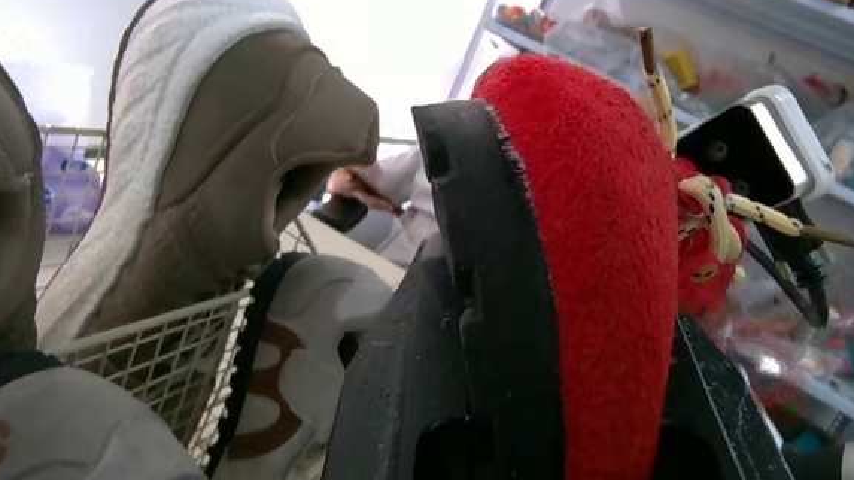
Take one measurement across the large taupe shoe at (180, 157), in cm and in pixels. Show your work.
Actual size ~ 16.8 cm
Edge pixels: (52, 280), (307, 36)
Apparent size = sqrt((307 - 52)**2 + (280 - 36)**2) = 353 px
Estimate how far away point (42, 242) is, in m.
0.17
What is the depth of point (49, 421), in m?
0.15
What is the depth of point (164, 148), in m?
0.25
